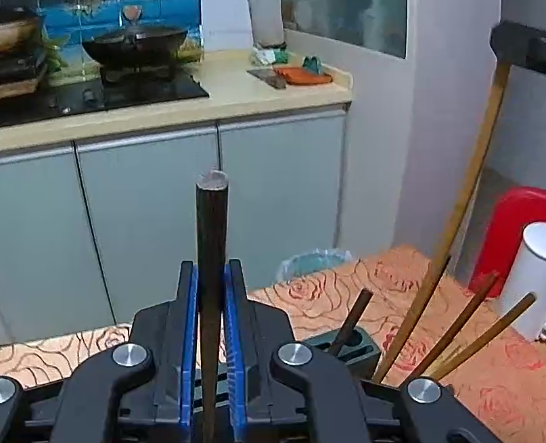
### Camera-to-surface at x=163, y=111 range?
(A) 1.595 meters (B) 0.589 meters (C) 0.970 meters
C

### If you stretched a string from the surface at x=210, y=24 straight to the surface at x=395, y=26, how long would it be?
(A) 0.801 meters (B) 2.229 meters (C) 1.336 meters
A

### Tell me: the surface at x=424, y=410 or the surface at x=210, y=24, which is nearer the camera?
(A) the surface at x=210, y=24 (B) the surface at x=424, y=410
B

